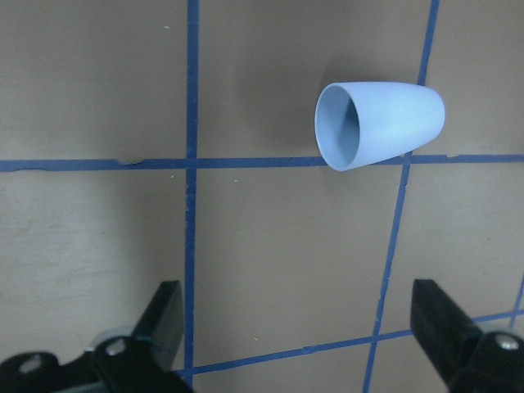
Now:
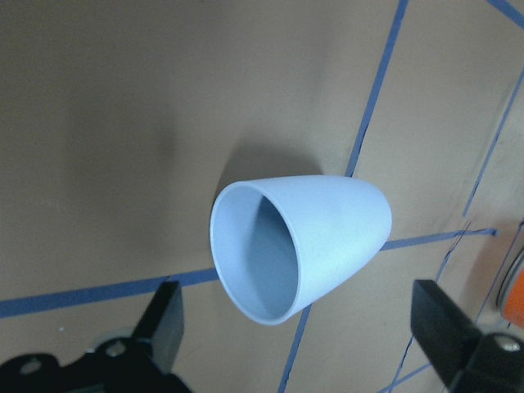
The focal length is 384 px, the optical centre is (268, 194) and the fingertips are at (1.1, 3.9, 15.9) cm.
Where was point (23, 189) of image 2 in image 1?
[215, 96]
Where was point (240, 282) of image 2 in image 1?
[333, 152]
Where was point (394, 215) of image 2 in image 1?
[473, 126]
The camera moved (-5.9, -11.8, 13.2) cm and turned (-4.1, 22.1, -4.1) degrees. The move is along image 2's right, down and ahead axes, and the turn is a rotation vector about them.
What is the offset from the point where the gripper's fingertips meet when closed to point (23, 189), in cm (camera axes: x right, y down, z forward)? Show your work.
Match in image 1: (215, 96)
Lens distortion: small
Corrected for the turn = (215, 96) rotated by (4.1, -22.1, 4.1) degrees = (53, 40)
Disparity in y = 40 − 189 = -149 px
Pixels from centre = 40 − 194 = -154 px
Depth = (focal length × move down − pixels from centre × move ahead) ÷ disparity = (384 × (-11.8) − (-154) × 13.2) ÷ (-149) = (-4531.2 − (-2032.8)) ÷ (-149) = -2498.4 ÷ (-149) = 16.8 cm
Right of the camera = (x − centre x) × depth ÷ focal length = (23 − 268) × 16.8 ÷ 384 = -10.7 cm
Down from the camera = (y − centre y) × depth ÷ focal length = (189 − 194) × 16.8 ÷ 384 = -0.2 cm
From the fingertips = (right, down, depth) − fingertips = (-10.7, -0.2, 16.8) − (1.1, 3.9, 15.9) = (-11.8, -4.1, 0.9) cm
Between the fingers? no
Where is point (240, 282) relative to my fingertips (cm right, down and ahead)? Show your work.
Match in image 1: (333, 152)
Lens distortion: small
Corrected for the turn = (333, 152) rotated by (4.1, -22.1, 4.1) degrees = (187, 123)
Disparity in y = 123 − 282 = -159 px
Pixels from centre = 123 − 194 = -71 px
Depth = (focal length × move down − pixels from centre × move ahead) ÷ disparity = (384 × (-11.8) − (-71) × 13.2) ÷ (-159) = (-4531.2 − (-937.2)) ÷ (-159) = -3594 ÷ (-159) = 22.6 cm
Right of the camera = (x − centre x) × depth ÷ focal length = (240 − 268) × 22.6 ÷ 384 = -1.6 cm
Down from the camera = (y − centre y) × depth ÷ focal length = (282 − 194) × 22.6 ÷ 384 = 5.2 cm
From the fingertips = (right, down, depth) − fingertips = (-1.6, 5.2, 22.6) − (1.1, 3.9, 15.9) = (-2.7, 1.3, 6.7) cm
Between the fingers? no
